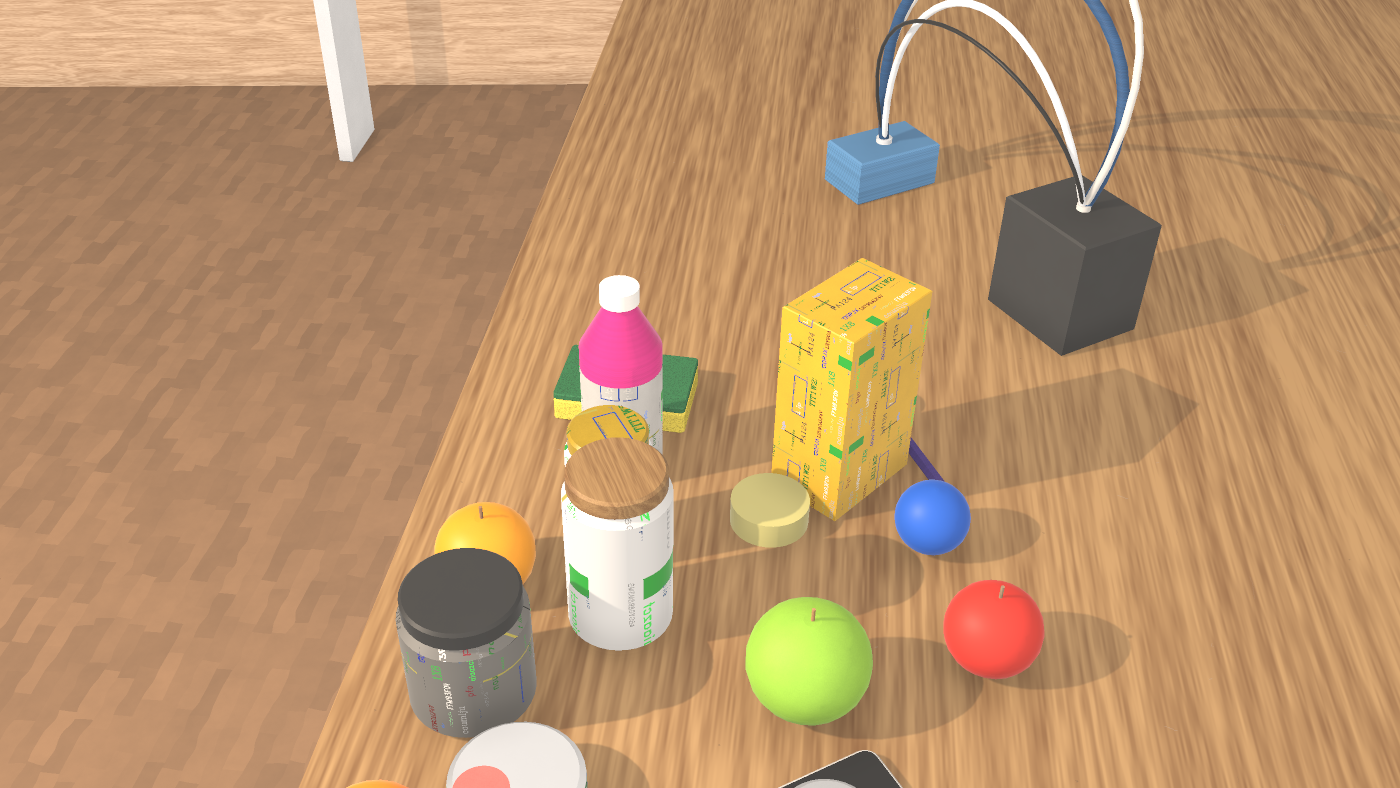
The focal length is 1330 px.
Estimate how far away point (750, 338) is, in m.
1.235
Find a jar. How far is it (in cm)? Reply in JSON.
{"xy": [618, 543], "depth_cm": 86.4}
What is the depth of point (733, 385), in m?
1.178
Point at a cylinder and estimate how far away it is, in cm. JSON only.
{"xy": [769, 510], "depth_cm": 101.9}
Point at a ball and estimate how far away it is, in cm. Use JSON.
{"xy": [932, 517], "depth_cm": 97.8}
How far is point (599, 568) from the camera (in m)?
0.880
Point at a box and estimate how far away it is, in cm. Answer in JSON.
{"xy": [849, 383], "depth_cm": 95.8}
